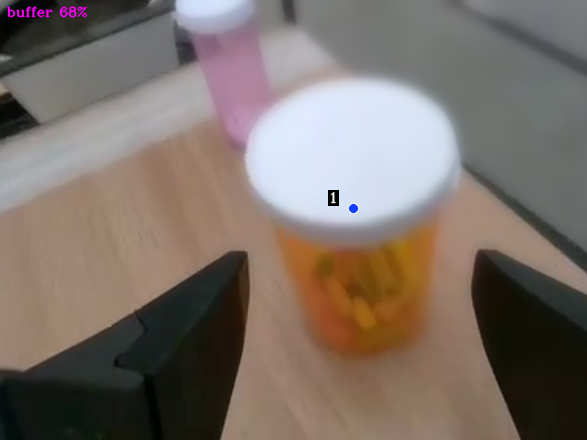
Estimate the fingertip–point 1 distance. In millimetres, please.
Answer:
approximately 25 mm
